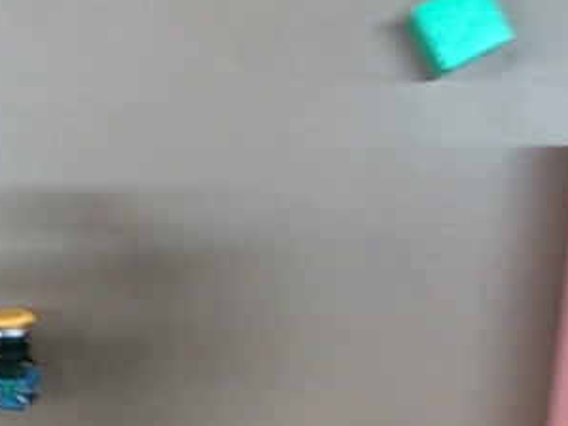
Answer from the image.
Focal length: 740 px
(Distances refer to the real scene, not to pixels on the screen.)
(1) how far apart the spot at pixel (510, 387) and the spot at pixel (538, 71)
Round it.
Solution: around 24 cm
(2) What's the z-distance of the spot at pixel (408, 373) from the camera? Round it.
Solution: around 58 cm
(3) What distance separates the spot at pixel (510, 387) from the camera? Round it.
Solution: around 57 cm
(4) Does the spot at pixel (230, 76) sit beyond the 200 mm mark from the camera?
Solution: yes
